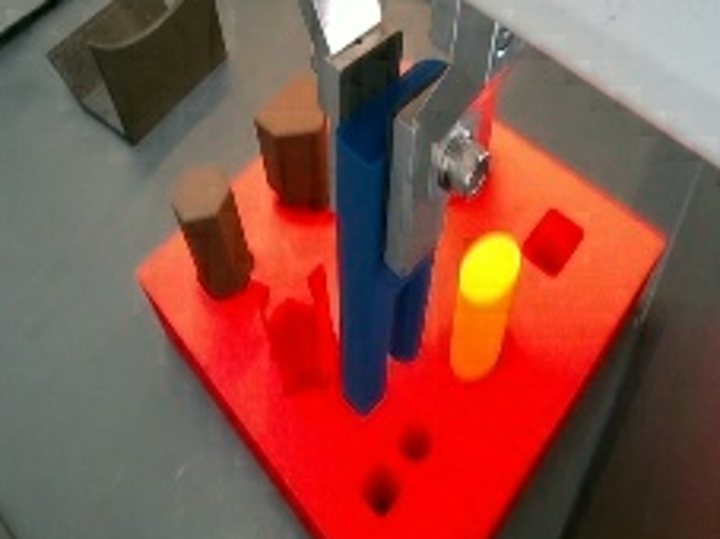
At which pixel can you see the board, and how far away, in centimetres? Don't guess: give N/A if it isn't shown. [480, 527], 22.6 centimetres
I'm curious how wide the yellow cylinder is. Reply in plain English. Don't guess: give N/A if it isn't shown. The breadth of the yellow cylinder is about 2.5 centimetres.
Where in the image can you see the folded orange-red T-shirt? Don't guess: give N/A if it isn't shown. N/A
